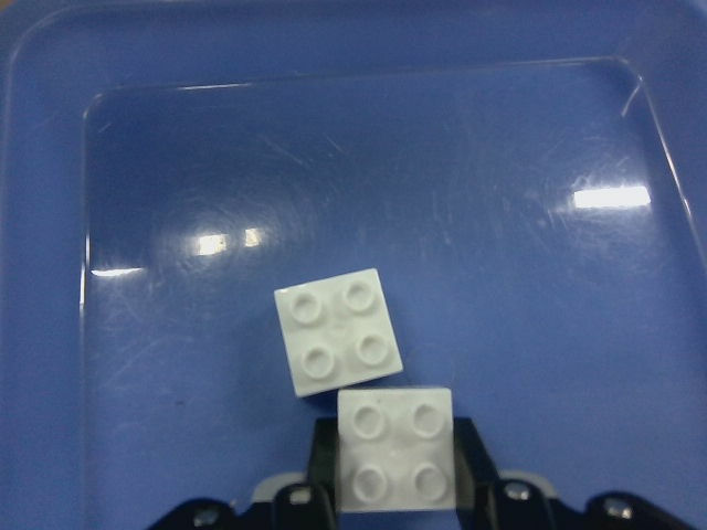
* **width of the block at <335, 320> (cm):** 3
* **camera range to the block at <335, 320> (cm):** 15
